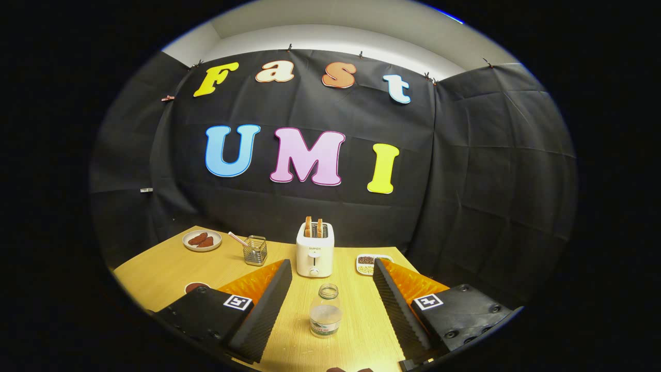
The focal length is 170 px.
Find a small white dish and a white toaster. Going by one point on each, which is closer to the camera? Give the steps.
Small white dish: at (196, 233), depth ≈ 60.6 cm
White toaster: at (313, 247), depth ≈ 46.6 cm
Comparison: 46.6 < 60.6
Closer to the camera: white toaster
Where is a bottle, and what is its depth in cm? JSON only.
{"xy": [324, 308], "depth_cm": 21.6}
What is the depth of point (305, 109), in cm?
74.0
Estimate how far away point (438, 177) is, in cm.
85.5
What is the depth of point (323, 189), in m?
0.797
